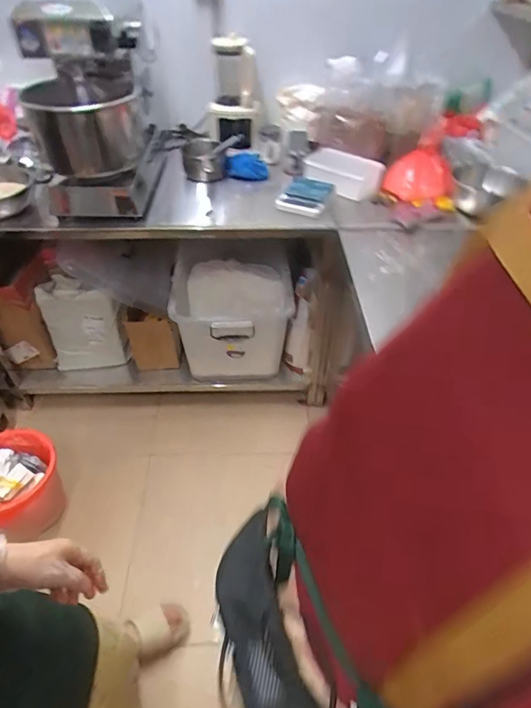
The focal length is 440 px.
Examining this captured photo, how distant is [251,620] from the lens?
19.27 inches

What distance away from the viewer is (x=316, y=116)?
153.1cm

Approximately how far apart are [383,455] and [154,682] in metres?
1.148

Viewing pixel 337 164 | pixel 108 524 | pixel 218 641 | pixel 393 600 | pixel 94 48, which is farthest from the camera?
pixel 108 524

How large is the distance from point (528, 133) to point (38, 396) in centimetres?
204.3

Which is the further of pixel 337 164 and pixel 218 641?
pixel 337 164

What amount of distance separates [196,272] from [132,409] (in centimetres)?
61.3

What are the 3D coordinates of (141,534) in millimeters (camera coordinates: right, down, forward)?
(-436, 633, 1536)

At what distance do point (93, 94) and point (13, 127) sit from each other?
463 mm

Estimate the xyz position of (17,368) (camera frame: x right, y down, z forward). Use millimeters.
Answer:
(-932, 54, 1642)

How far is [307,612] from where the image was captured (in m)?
0.440

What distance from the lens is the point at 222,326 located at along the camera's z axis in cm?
143.6

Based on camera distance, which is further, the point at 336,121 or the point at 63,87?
the point at 336,121

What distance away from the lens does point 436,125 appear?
4.407 ft

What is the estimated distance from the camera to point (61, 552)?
51.4 centimetres

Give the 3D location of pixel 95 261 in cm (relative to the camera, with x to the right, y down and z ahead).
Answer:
(-57.6, -31.3, 148.0)

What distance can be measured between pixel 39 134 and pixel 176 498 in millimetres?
1195

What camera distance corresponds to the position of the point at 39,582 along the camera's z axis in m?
0.493

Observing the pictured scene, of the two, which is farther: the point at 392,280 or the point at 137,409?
the point at 137,409

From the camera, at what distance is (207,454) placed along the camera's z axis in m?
1.608

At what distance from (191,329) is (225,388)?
1.072ft

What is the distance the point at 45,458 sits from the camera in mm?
1336

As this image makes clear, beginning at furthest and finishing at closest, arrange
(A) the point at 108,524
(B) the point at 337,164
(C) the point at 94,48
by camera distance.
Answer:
(A) the point at 108,524 > (B) the point at 337,164 > (C) the point at 94,48
